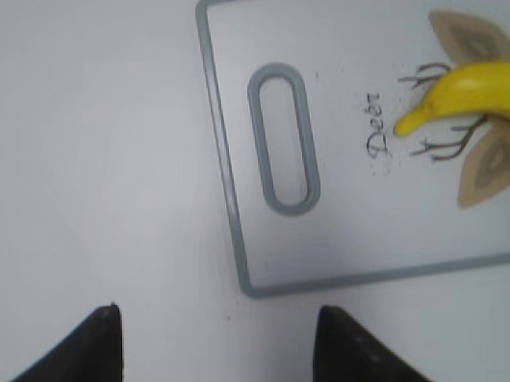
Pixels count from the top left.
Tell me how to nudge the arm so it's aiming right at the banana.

Right 16.6cm; up 4.5cm

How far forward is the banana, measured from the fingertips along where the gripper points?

20.6cm

